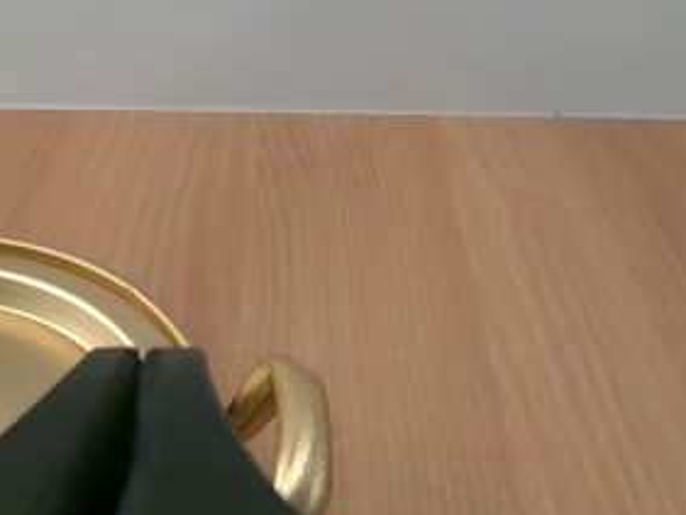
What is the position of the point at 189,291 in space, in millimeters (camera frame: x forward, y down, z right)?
(373, 13, -61)

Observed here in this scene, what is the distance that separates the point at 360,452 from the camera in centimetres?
31.1

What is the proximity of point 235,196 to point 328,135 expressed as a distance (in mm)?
73

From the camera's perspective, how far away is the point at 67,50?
477 mm

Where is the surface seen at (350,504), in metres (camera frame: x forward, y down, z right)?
(0.294, 0.073, 0.001)

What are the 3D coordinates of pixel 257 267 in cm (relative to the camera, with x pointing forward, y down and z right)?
(38.9, 0.3, -3.5)

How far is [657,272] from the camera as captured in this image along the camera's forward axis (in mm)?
397

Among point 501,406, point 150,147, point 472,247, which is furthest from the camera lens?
point 150,147

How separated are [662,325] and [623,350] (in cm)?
2.4

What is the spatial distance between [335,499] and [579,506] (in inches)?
2.84

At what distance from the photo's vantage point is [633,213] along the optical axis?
431 mm

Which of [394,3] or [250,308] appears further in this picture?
[394,3]

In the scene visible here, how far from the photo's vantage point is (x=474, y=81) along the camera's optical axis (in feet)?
1.618

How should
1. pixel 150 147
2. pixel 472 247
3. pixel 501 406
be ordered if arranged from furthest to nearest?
1. pixel 150 147
2. pixel 472 247
3. pixel 501 406

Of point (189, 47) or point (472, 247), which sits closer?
point (472, 247)

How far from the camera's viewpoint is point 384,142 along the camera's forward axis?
47.7 centimetres

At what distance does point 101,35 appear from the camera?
1.549 feet

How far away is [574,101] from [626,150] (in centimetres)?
4.1

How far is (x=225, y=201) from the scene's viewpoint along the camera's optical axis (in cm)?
42.8

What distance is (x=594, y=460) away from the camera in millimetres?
314

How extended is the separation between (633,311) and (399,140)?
0.154m

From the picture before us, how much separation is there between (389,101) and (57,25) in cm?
17.7
